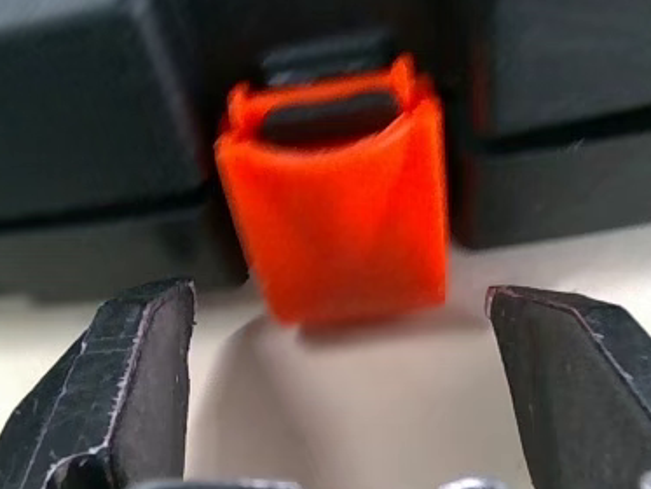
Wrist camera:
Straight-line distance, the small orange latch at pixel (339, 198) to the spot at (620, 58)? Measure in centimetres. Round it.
4 centimetres
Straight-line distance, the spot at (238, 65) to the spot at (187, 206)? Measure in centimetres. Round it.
2 centimetres
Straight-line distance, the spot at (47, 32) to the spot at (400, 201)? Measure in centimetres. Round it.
4 centimetres
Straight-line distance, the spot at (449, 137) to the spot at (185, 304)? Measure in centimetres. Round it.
5 centimetres
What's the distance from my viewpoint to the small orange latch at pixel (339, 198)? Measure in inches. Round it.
3 inches
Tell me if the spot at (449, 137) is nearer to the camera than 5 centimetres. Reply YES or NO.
NO
